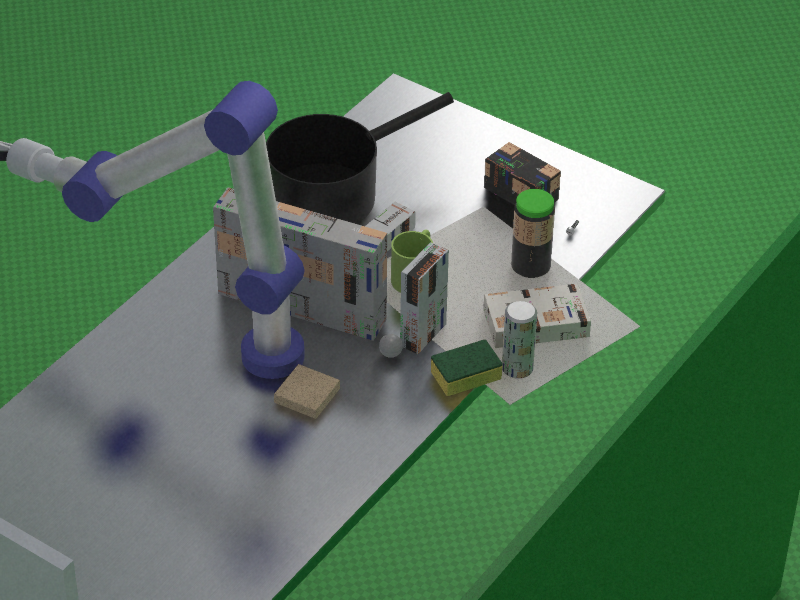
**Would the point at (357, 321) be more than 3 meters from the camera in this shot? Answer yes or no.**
yes

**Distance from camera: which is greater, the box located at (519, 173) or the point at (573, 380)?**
the point at (573, 380)

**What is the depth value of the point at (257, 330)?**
~3.67 meters

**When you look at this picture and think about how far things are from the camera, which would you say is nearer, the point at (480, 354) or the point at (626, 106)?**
the point at (480, 354)

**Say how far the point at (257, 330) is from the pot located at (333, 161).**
~0.55 meters

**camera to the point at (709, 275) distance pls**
~5.23 meters

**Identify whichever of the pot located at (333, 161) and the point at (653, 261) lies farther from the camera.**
the point at (653, 261)

